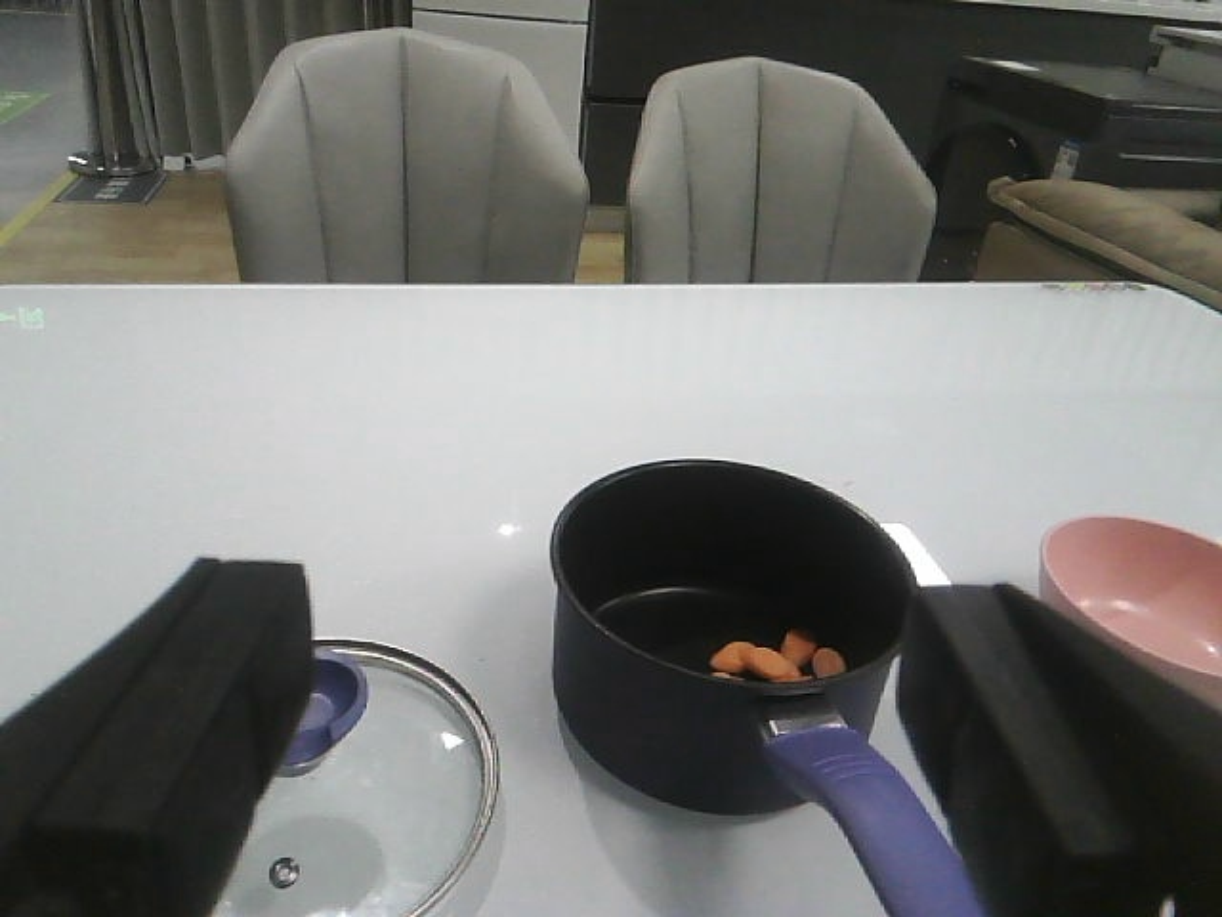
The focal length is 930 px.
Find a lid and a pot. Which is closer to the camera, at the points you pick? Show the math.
Lid: at (371, 831), depth ≈ 39.7 cm
Pot: at (690, 554), depth ≈ 52.8 cm
Comparison: 39.7 < 52.8
Closer to the camera: lid
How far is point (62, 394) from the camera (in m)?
0.69
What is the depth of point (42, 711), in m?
0.08
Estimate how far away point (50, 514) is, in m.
0.56
